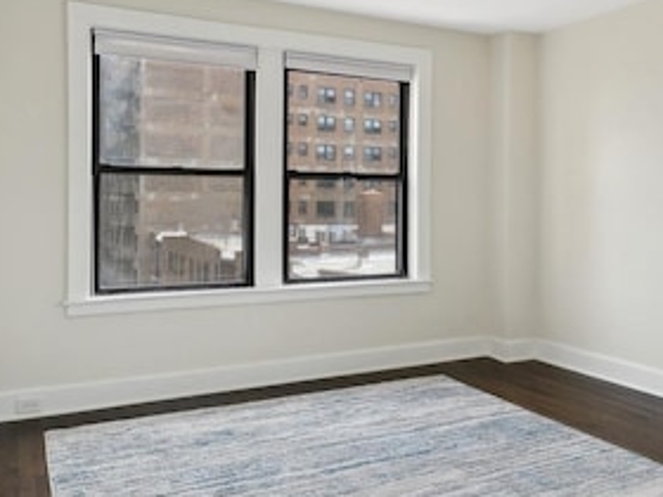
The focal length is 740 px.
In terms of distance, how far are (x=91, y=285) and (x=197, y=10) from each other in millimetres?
1811

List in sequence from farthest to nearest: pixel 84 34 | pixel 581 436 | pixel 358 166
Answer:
pixel 358 166 > pixel 84 34 > pixel 581 436

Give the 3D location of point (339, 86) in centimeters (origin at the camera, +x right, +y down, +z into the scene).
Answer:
(8, -117, 538)

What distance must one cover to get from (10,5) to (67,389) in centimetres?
220

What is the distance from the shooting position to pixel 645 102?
4.54 m

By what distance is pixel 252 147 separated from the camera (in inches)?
200

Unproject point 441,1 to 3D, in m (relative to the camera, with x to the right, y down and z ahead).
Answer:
(0.73, -1.63, 4.80)

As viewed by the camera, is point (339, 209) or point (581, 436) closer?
point (581, 436)

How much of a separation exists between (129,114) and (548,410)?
10.2ft

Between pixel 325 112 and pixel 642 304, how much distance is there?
2.56 meters

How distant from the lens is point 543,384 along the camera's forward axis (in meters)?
4.88

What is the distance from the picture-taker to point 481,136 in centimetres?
575

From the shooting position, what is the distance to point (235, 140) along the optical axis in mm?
5086

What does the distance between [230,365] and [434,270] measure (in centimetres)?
164

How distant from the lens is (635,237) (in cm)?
467

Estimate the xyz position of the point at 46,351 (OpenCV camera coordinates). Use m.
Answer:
(-1.59, 0.59, 4.71)

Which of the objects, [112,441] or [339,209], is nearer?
[112,441]

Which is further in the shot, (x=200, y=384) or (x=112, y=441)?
(x=200, y=384)

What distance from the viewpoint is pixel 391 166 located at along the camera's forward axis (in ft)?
18.5

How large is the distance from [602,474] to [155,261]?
9.95 feet

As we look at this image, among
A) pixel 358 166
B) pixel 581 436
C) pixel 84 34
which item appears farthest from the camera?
pixel 358 166

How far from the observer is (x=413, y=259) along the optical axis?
5.64m

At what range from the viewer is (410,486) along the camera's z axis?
3.26 metres
